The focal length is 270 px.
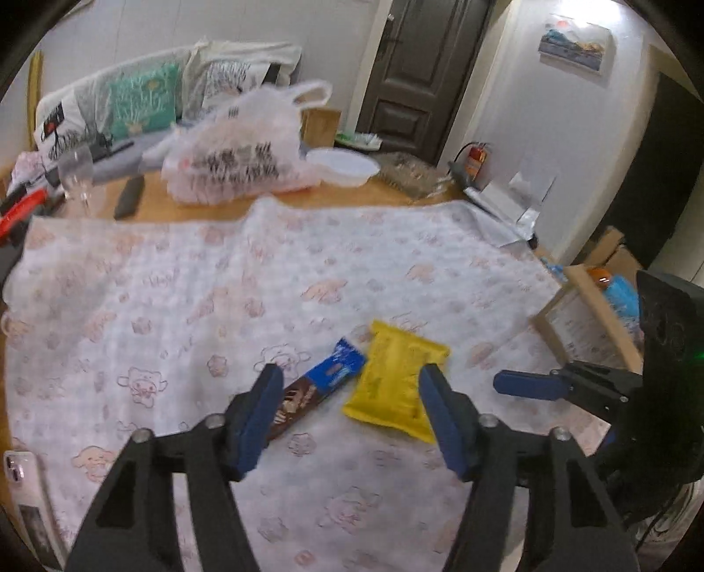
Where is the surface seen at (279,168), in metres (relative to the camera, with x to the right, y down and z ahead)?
(-0.097, -0.174, 0.323)

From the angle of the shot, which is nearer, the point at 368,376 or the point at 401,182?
the point at 368,376

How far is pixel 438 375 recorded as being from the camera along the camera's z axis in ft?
0.346

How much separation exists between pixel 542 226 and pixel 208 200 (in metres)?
1.933

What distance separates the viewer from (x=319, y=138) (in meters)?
0.883

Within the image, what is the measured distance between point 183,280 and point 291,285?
119 millimetres

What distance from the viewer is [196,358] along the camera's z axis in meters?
0.180

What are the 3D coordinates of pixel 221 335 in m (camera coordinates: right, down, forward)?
(-0.109, 0.031, 0.205)

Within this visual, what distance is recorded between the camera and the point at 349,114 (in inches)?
57.58

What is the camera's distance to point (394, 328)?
250mm

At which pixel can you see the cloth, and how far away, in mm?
(176, 282), 241 mm

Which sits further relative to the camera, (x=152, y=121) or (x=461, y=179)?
(x=152, y=121)

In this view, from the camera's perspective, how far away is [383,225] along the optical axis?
1.312 ft

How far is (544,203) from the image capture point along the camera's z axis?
55.60 inches

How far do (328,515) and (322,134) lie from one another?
3.483 feet

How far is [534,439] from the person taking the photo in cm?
6.5

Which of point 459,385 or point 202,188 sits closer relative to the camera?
point 459,385

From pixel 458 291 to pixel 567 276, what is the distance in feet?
0.483
